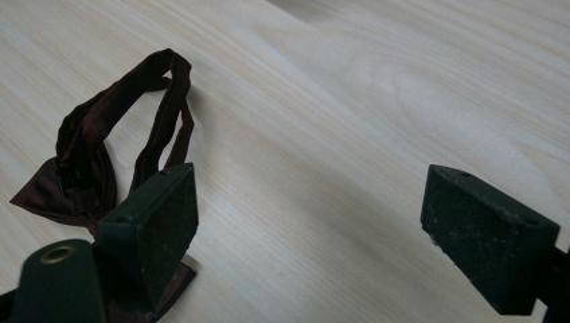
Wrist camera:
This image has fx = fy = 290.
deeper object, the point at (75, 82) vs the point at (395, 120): The point at (75, 82).
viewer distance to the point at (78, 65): 0.21 metres.
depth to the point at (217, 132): 0.18 metres.
